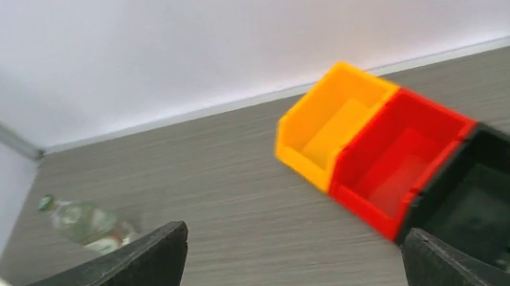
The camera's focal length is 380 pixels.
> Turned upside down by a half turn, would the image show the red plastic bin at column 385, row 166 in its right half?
No
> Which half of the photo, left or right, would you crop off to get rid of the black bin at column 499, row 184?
Right
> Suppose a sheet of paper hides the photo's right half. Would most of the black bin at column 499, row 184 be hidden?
Yes
